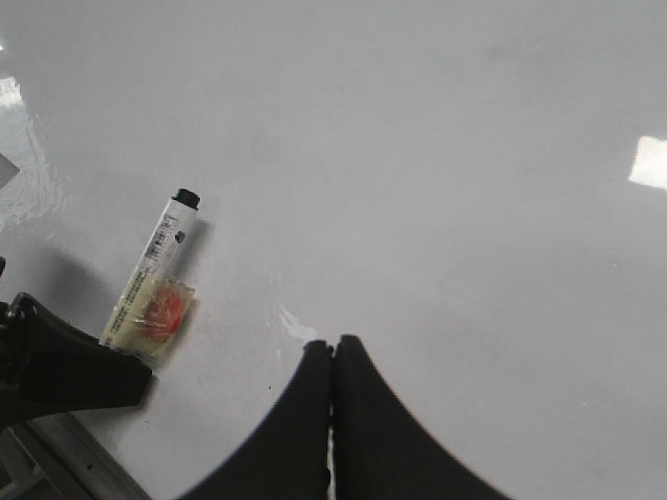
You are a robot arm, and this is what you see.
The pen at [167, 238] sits 30 cm from the camera.
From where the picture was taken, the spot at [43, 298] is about 36 cm away.
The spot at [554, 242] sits 22 cm from the camera.
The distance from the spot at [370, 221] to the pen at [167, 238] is 12 cm.
